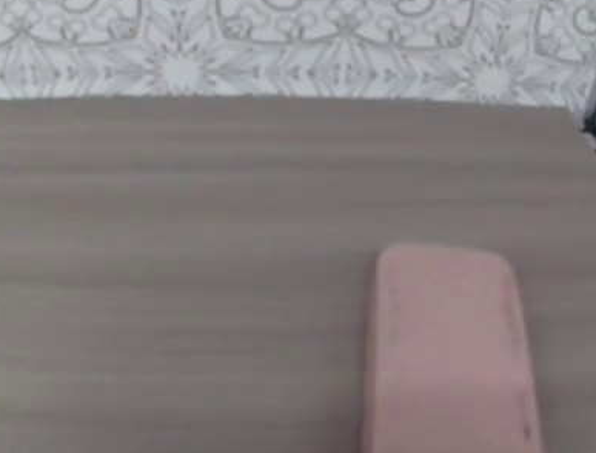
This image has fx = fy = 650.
How far off is the pink slab at (447,441) from whoever took this picture in centimeters? Tell me briefly. -> About 22.5 centimeters from the camera.
How far off is point (536,164) from whoever took this picture in centimeters? Tell me briefly. -> About 41.8 centimeters from the camera.
How far off is point (123,382) from whoever took this picture in centimeters? Tell me briefly. -> About 27.1 centimeters from the camera.
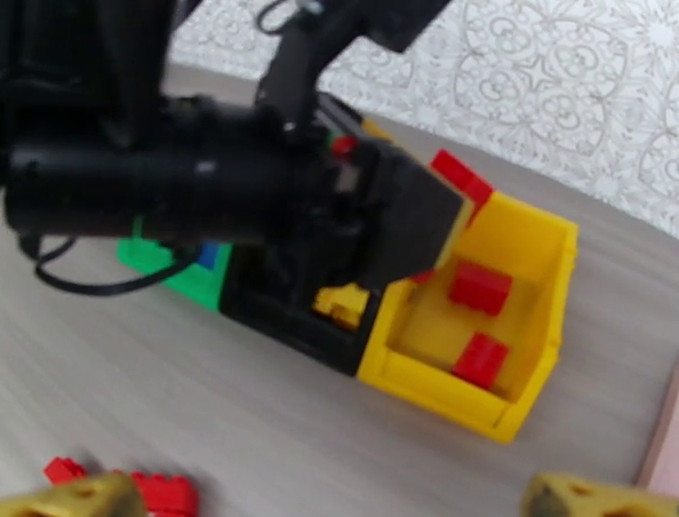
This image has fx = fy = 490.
How far off is the table at (285,432) from whoever took this picture in centimeters? Tell me briefly. -> About 33.1 centimeters from the camera.
How far off is point (6,309) from whoever took this picture in centimeters? Tell me briefly. -> About 39.6 centimeters from the camera.
How far off is point (655,460) from whoever took this picture in centimeters? Tell me briefly. -> About 27.5 centimeters from the camera.
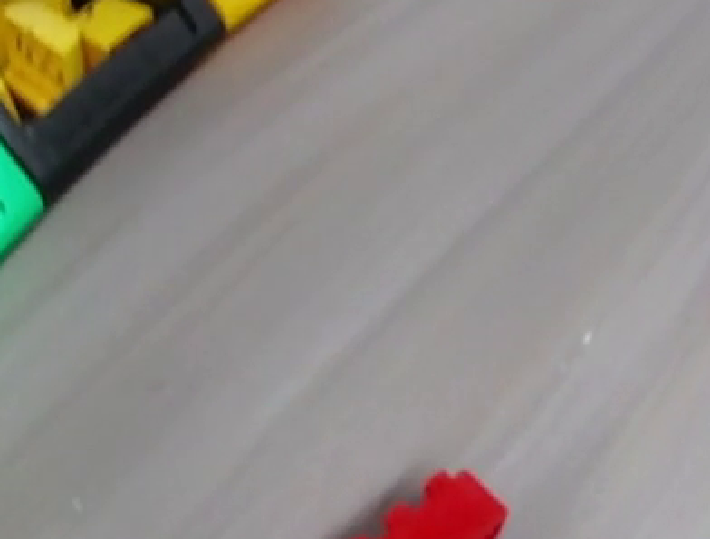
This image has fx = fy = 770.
How far off is point (254,339) from whoever took this picture in centimeters? Tell me briefly. -> About 28.0 centimeters from the camera.
How far off is the table at (498,223) from whoever took this picture in centimeters? Tell me briefly. -> About 30.6 centimeters from the camera.
How far off is point (401,406) from whoever took this picture in centimeters? Tell me briefly. -> About 26.1 centimeters from the camera.
